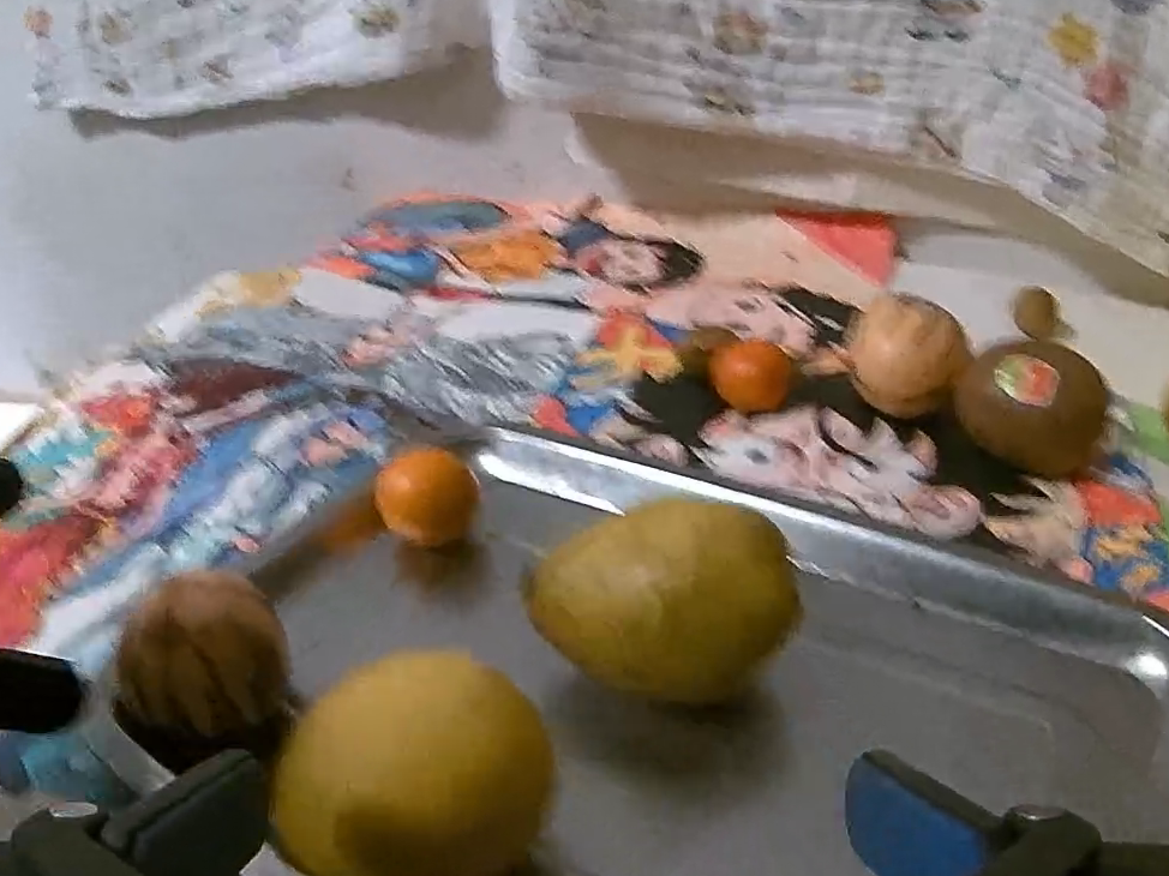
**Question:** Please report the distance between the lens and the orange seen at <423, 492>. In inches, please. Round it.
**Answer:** About 12 inches

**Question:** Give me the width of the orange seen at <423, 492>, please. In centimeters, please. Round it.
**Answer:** About 4 centimeters

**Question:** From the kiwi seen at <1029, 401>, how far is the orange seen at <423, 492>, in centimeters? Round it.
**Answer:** About 23 centimeters

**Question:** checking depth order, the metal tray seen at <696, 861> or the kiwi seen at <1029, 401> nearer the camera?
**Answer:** The metal tray

